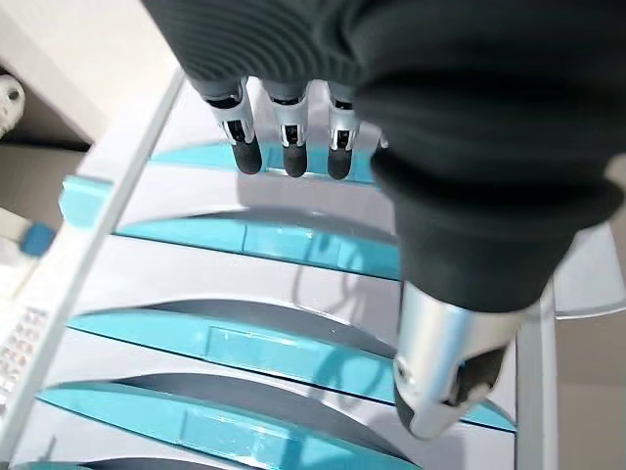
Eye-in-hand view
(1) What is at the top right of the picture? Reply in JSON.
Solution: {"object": "black and silver robot hand"}
(2) what depth is the point at (298, 389) at
A rough figure will do.
Solution: About 241mm
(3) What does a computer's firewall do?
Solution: Filters network traffic
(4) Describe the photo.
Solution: A black and silver robot hand reaches over a white drawer unit with curved light blue strips on its drawers.
(5) How far into the scene is the blue drawer fronts located at (264, 241), counting from the camera? A rough figure will do.
Solution: About 299mm
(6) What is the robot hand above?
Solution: The robot hand is above a white drawer unit with light blue handles.
